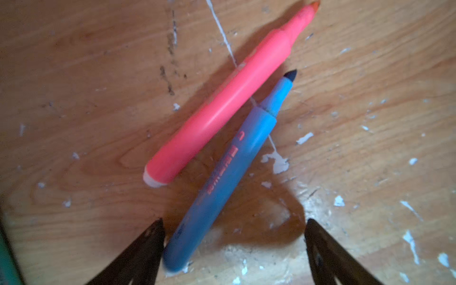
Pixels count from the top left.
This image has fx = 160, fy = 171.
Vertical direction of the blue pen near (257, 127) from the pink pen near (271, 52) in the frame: down
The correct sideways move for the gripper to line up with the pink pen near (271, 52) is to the right.
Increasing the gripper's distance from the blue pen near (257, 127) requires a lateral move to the left.
